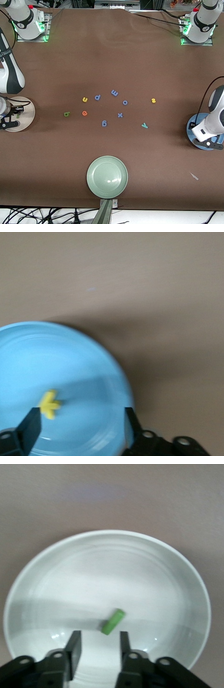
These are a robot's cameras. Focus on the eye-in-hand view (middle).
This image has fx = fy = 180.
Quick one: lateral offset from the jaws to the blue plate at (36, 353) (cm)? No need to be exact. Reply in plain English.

The side-to-side move that centers the gripper on the blue plate at (36, 353) is 5 centimetres to the left.

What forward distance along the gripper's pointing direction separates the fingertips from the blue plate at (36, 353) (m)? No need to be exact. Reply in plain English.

Depth-wise, along the approach, the blue plate at (36, 353) lies in front of the fingers by 0.05 metres.

